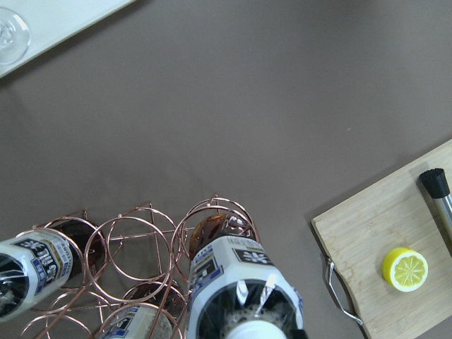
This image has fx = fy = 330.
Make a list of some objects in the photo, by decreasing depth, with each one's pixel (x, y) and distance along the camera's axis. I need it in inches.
- wooden cutting board: [357, 233]; 18.5 in
- yellow lemon half: [405, 269]; 18.1 in
- black and silver muddler: [434, 181]; 17.8 in
- white tray: [50, 22]; 16.0 in
- clear glass: [15, 34]; 15.8 in
- brown glass bottle: [34, 264]; 10.5 in

